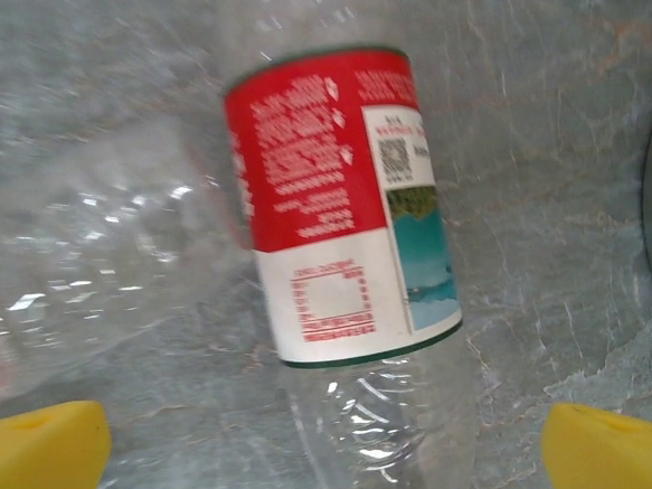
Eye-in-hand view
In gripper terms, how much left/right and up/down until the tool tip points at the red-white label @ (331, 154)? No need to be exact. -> Right by 2 millimetres and up by 44 millimetres
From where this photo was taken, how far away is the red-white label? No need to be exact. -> ~125 millimetres
